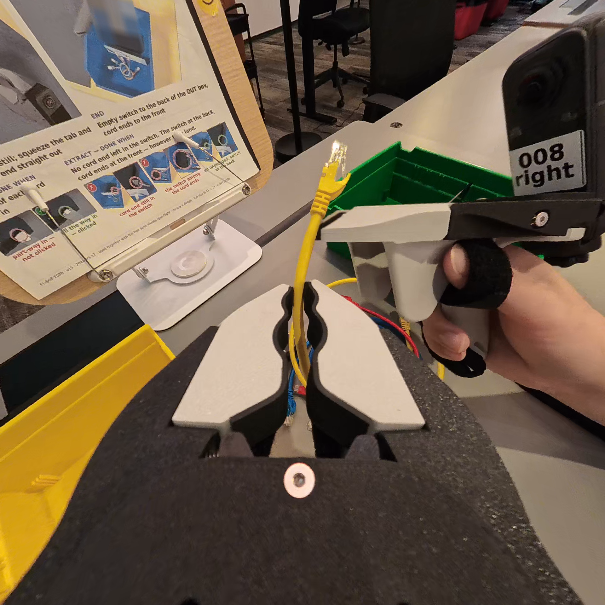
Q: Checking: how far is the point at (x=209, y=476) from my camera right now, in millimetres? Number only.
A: 49
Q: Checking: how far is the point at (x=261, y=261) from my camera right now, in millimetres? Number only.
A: 454
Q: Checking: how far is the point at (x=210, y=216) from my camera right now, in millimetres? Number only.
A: 311
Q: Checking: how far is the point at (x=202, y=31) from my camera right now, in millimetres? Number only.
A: 266
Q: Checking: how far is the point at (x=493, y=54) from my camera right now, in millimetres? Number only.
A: 1016
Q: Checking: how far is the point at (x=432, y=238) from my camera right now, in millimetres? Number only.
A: 113
